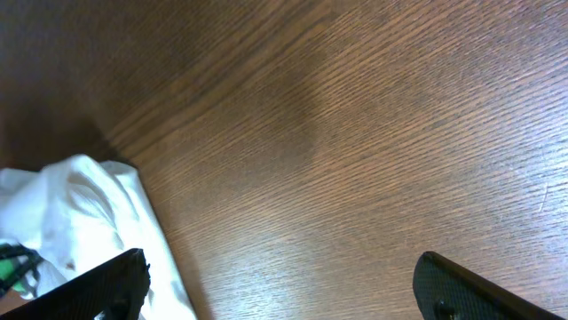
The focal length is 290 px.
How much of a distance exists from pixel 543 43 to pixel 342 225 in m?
0.13

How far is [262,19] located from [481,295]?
0.15 metres

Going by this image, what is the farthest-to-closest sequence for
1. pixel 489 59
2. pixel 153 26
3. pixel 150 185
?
1. pixel 150 185
2. pixel 153 26
3. pixel 489 59

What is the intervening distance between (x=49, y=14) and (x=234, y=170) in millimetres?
180

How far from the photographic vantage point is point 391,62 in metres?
0.14

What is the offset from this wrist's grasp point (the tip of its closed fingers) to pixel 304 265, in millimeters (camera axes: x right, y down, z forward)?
(17, 42, 113)

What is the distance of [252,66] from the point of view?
170 mm

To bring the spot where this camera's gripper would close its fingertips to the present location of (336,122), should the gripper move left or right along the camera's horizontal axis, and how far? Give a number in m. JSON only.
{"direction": "right", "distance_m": 0.032}

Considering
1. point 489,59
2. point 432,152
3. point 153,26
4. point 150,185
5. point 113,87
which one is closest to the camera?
point 489,59

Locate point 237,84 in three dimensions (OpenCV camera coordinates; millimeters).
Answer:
(-27, -46, 177)

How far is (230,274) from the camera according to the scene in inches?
9.33

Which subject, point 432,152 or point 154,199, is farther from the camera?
point 154,199

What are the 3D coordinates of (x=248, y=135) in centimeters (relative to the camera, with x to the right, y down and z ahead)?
(-2.2, -1.5, 18.7)

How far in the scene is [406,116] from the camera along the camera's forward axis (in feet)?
0.49

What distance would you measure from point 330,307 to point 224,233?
9.7cm

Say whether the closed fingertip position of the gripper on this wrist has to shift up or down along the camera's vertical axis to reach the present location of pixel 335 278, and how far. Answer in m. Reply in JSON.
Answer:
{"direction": "down", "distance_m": 0.049}

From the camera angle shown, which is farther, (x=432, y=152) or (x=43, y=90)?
(x=43, y=90)

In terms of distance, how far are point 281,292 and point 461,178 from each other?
152 millimetres

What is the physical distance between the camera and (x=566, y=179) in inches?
5.32

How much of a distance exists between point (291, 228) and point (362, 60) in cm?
11.7

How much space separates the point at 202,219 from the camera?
227 mm

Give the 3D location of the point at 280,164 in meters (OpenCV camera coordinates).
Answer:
(0.000, 0.004, 0.186)

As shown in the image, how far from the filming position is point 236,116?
185 mm

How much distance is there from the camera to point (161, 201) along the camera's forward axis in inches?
9.29

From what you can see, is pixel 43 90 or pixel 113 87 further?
pixel 43 90

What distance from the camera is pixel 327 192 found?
0.18m

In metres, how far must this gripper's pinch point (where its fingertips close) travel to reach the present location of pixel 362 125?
0.10
